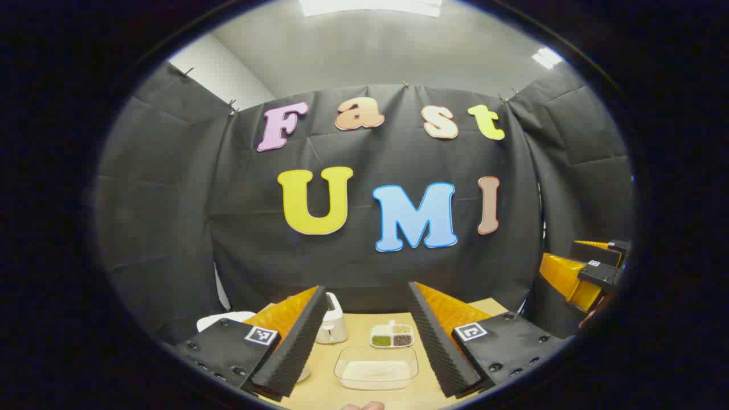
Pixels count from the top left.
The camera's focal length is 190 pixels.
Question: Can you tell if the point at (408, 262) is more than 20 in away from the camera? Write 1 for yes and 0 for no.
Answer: 1

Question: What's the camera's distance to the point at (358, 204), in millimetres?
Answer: About 799 mm from the camera.

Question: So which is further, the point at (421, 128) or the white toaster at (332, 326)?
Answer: The point at (421, 128) is the more distant one.

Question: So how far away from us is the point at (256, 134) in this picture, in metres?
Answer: Approximately 0.840 m.

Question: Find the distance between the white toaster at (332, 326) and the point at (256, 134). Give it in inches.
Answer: Around 44.9 in.

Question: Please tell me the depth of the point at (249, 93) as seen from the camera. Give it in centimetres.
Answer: Looks like 140.0 cm.

